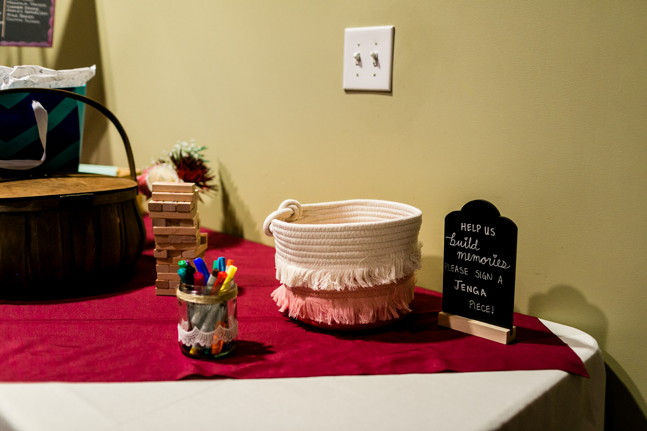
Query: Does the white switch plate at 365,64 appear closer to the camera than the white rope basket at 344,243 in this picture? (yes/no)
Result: No
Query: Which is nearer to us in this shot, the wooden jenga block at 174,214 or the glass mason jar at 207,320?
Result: The glass mason jar
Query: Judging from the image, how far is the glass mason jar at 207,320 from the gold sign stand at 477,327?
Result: Roughly 387 mm
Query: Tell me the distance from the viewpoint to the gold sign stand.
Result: Roughly 982 mm
